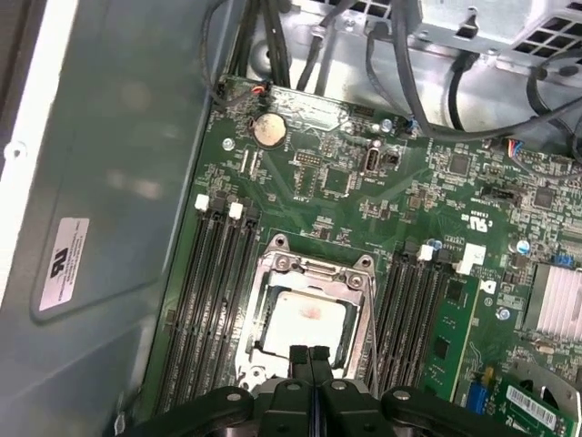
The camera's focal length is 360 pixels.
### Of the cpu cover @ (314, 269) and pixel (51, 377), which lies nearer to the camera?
Pixel (51, 377) is nearer.

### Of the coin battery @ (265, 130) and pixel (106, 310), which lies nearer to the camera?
Pixel (106, 310) is nearer.

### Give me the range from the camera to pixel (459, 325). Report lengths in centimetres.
Approximately 20.1 centimetres.

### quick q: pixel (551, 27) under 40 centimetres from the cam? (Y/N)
Y

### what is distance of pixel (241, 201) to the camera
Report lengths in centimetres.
The camera is 22.7 centimetres from pixel (241, 201).

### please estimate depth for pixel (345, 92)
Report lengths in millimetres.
Maybe 244 millimetres.

